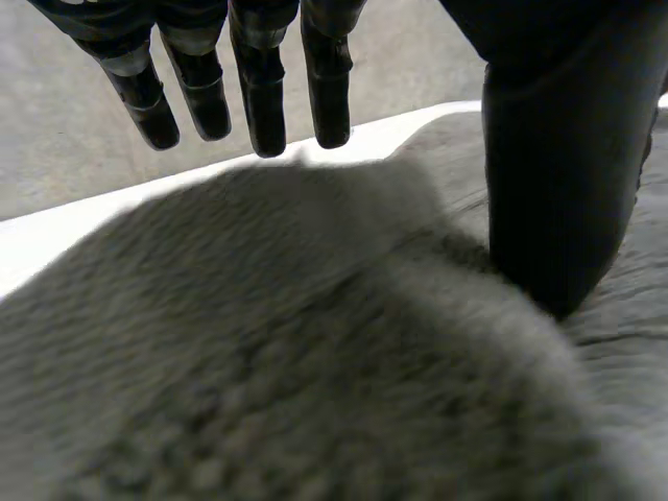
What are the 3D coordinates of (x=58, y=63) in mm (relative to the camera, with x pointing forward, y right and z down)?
(498, -339, -235)

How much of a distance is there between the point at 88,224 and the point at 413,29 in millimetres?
693

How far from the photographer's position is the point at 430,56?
0.85m

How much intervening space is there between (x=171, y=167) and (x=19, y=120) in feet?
0.60

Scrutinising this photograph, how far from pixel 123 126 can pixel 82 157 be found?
6.6cm

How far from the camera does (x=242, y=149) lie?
66.2cm

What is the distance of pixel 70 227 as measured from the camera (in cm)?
44.1

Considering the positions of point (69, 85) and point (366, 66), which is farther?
point (366, 66)

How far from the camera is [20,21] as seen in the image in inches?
18.49

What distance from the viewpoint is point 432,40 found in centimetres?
83.9

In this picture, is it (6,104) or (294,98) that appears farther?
(294,98)

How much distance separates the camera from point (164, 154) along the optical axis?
0.59 m

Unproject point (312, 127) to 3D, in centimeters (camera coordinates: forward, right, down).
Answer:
(72.2, -4.0, -22.3)

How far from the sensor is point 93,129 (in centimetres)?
53.6

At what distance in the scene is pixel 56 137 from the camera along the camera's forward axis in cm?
51.6

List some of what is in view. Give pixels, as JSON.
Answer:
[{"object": "towel", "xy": [314, 365]}]

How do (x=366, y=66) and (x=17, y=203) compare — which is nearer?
(x=17, y=203)

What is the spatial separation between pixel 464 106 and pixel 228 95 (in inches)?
18.65
